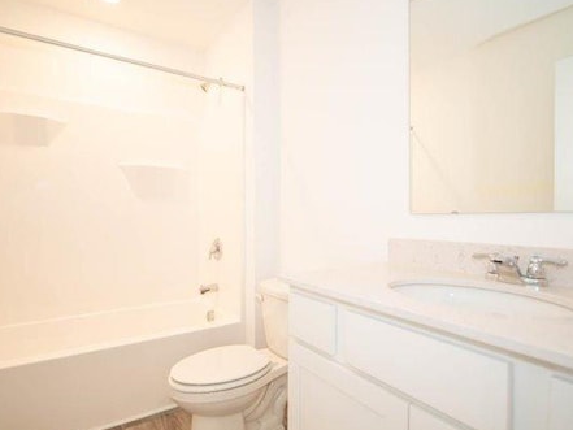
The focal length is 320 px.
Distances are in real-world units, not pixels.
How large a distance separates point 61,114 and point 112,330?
154 cm

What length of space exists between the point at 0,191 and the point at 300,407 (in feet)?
7.29

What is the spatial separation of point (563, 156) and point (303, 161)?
1180 mm

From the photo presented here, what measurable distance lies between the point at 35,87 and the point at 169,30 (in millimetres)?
985

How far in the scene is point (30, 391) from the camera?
4.87 feet

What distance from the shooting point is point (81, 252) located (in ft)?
7.25

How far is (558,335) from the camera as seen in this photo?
1.70 ft

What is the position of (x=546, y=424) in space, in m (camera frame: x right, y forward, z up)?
(0.40, 0.48, -0.33)

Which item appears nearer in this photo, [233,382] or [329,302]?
[329,302]

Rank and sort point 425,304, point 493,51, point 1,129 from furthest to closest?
1. point 1,129
2. point 493,51
3. point 425,304

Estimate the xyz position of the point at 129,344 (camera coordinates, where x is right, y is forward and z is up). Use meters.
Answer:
(-0.86, 1.71, -0.71)

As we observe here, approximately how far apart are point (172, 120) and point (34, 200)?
1103mm

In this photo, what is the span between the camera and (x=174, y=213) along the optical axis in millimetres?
2576

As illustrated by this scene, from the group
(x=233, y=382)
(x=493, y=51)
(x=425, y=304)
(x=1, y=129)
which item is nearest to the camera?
(x=425, y=304)

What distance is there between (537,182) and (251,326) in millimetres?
1671

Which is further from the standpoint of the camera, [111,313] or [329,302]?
[111,313]

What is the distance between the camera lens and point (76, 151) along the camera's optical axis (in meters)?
2.20

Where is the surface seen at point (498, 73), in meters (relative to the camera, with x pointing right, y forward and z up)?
(0.70, 1.06, 0.47)

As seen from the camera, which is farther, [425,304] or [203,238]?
[203,238]

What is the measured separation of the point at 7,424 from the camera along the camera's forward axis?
1.43 meters

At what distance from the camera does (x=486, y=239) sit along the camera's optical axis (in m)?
1.06

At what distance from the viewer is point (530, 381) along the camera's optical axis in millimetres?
500

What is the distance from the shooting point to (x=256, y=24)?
2.01 metres
